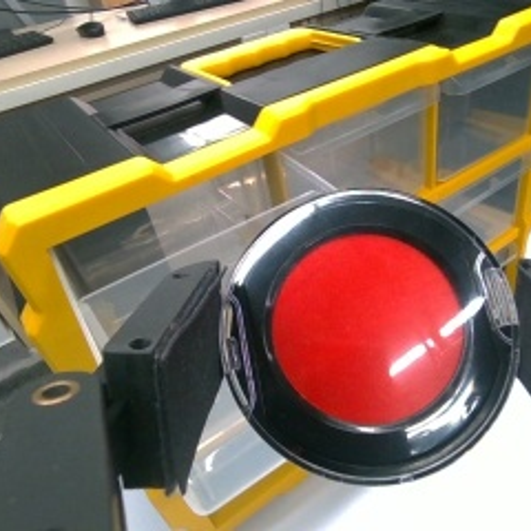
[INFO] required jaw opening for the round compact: 51 mm
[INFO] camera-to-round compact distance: 83 mm
